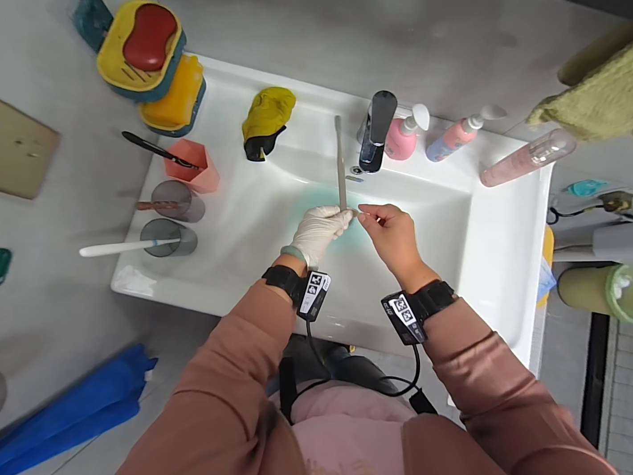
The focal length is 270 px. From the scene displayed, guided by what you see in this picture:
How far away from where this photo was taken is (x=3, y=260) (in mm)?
305

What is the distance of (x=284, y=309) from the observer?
0.38m

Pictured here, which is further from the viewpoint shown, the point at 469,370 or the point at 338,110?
the point at 338,110

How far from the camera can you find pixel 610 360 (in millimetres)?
1369

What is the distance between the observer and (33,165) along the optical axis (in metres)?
0.31

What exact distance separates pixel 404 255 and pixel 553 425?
22.4cm

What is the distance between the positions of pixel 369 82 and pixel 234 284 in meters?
0.49

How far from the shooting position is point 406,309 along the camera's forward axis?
0.35m

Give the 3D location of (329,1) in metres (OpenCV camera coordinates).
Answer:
(0.024, -0.431, 0.491)

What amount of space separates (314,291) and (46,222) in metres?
0.36

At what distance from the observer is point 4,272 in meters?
0.31

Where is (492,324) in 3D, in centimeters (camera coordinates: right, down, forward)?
(36.3, 17.8, 55.7)

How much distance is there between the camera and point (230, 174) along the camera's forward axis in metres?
0.55

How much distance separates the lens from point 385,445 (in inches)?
10.00

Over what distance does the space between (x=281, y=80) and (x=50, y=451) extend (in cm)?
70.6

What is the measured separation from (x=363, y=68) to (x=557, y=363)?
5.564ft

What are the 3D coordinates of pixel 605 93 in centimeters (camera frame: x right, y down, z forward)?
(31.6, -15.8, 29.5)

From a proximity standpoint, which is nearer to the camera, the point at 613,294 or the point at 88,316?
the point at 88,316

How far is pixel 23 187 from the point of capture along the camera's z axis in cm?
30.5

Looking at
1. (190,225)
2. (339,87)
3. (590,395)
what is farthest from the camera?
(590,395)

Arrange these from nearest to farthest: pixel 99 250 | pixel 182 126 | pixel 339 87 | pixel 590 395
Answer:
pixel 99 250
pixel 182 126
pixel 339 87
pixel 590 395

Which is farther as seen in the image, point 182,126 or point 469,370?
point 182,126

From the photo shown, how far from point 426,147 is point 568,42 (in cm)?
24.7
